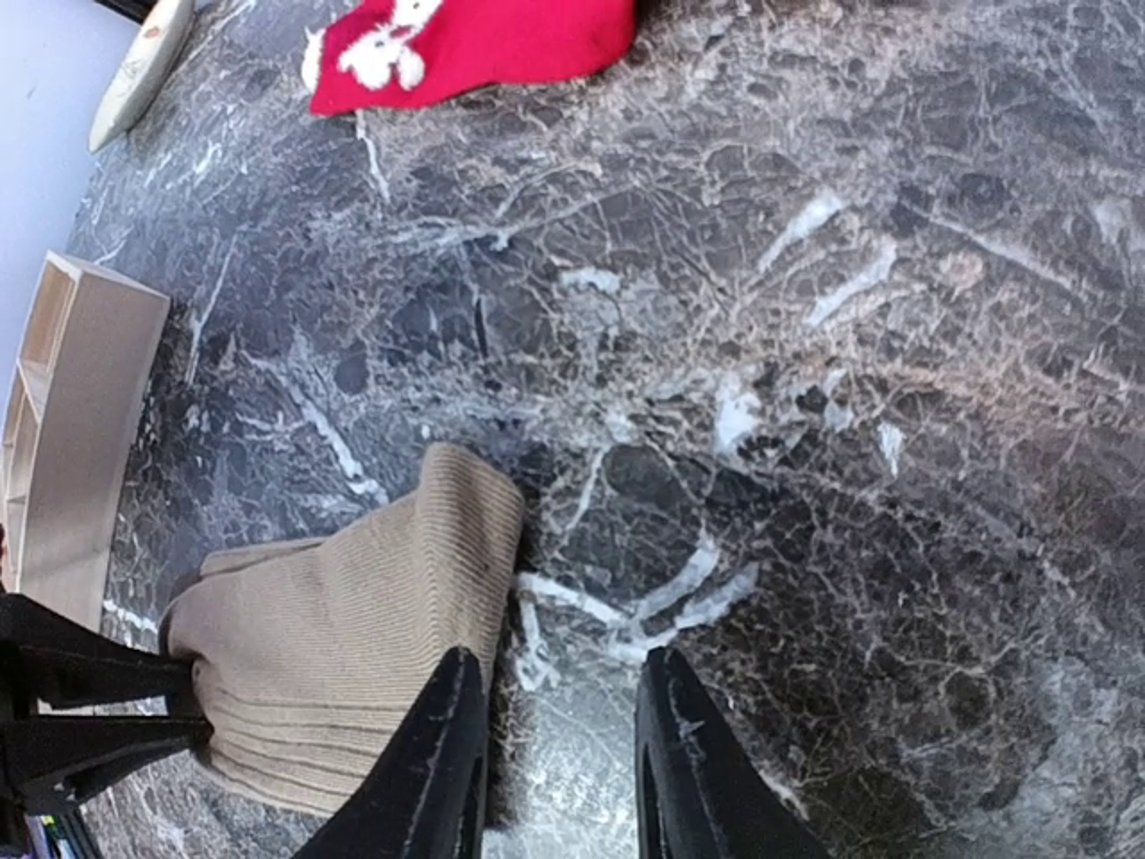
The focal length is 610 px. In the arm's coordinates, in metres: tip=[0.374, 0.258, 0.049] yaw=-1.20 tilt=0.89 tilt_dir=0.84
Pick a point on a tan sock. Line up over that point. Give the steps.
Tan sock: pixel (312, 639)
Going straight down, the gripper lands at: (666, 612)
Error right in the image ≈ -0.101 m
Error up in the image ≈ -0.017 m
Image right, in the arm's axes = (cos(yaw), sin(yaw)) = (cos(-1.20), sin(-1.20)) = (0.362, -0.932)
Image up, in the arm's axes = (-sin(yaw), cos(yaw)) = (0.932, 0.362)
Move = error right · image right + error up · image up = -0.101 · (0.362, -0.932) + (-0.017) · (0.932, 0.362) = (-0.052, 0.088) m
Goal = tip + move = (0.374, 0.258) + (-0.052, 0.088) = (0.322, 0.346) m
Length of the move = √((-0.052)² + 0.088²) = 0.102 m
Lined up before the move (within 0.02 m)? 0.102 ≥ 0.02, so no
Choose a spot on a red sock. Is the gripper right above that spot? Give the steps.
Red sock: pixel (396, 52)
Going straight down, the gripper lands at: (666, 612)
Error right in the image ≈ -0.083 m
Error up in the image ≈ 0.171 m
Image right, in the arm's axes = (cos(yaw), sin(yaw)) = (cos(-1.20), sin(-1.20)) = (0.362, -0.932)
Image up, in the arm's axes = (-sin(yaw), cos(yaw)) = (0.932, 0.362)
Move = error right · image right + error up · image up = -0.083 · (0.362, -0.932) + 0.171 · (0.932, 0.362) = (0.129, 0.139) m
Goal = tip + move = (0.374, 0.258) + (0.129, 0.139) = (0.503, 0.397) m
Length of the move = √(0.129² + 0.139²) = 0.190 m
Lined up (within 0.02 m)? 0.190 ≥ 0.02, so no
